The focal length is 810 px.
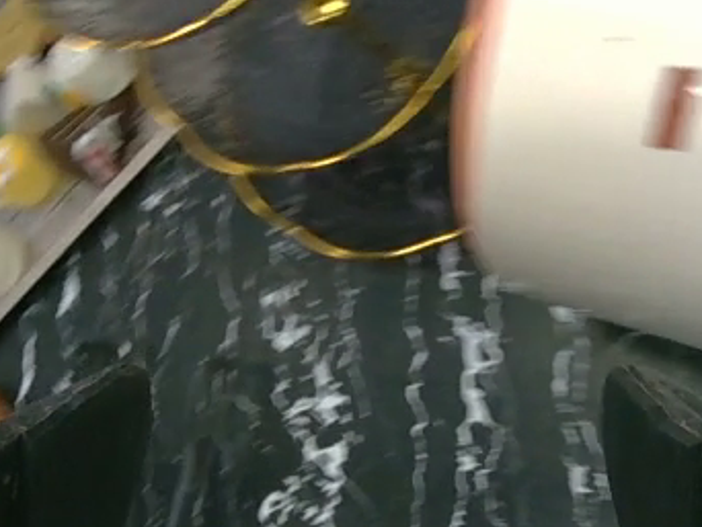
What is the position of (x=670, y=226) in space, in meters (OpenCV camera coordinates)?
(0.094, -0.011, 0.230)

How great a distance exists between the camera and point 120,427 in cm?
13.4

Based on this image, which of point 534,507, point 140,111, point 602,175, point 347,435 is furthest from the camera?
point 140,111

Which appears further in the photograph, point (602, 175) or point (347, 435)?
point (347, 435)

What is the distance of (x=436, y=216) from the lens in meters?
0.50

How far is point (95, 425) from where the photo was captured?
12.3 centimetres

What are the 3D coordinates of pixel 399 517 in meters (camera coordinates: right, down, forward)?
(0.029, 0.153, 0.480)

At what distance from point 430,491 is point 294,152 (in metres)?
0.22

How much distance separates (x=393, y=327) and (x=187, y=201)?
184mm

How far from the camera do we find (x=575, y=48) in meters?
0.22

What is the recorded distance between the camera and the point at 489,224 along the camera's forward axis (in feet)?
0.86

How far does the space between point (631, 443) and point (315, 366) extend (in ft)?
1.32

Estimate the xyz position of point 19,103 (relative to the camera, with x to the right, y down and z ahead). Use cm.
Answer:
(-24.3, -11.8, 61.8)

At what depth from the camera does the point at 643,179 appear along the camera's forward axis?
0.23 meters

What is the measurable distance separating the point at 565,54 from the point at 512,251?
0.07 m

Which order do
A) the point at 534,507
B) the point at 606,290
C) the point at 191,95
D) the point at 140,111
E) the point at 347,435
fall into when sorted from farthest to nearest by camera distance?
1. the point at 140,111
2. the point at 347,435
3. the point at 534,507
4. the point at 191,95
5. the point at 606,290

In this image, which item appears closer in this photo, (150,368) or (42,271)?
(150,368)

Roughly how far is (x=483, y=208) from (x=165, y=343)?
1.202 ft

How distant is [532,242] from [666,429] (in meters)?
0.16

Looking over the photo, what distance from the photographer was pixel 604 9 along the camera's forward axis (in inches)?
8.53

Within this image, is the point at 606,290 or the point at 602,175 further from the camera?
the point at 606,290

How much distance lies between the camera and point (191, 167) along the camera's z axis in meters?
0.59

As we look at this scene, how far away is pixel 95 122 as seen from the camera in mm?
605
